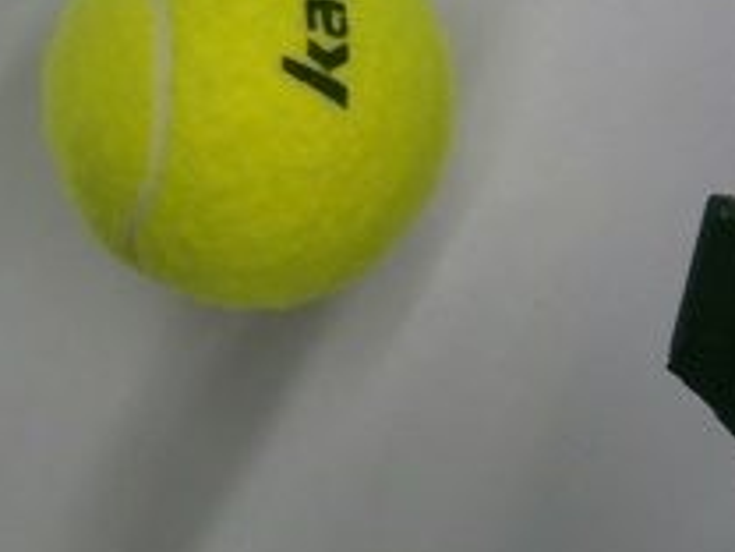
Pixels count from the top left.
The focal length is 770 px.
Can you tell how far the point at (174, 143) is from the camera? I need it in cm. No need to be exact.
about 10 cm
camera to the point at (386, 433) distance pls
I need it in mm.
about 179 mm
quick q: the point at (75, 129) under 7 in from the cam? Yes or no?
yes
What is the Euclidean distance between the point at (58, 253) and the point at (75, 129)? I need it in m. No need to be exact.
about 0.06 m
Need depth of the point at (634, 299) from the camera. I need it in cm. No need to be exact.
about 18 cm
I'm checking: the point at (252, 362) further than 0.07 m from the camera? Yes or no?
yes
